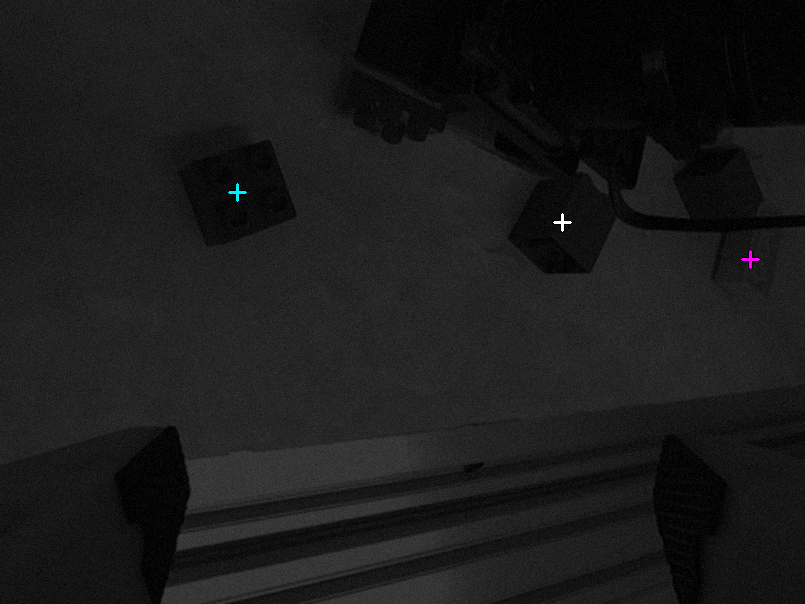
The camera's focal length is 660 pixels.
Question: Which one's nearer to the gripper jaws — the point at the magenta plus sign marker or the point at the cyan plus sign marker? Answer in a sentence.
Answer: Closer one's the point at the cyan plus sign marker.

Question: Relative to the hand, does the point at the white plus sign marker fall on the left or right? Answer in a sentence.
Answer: I'd say right.

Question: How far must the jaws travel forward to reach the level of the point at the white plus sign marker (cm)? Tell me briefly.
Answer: Close to 21.2 cm.

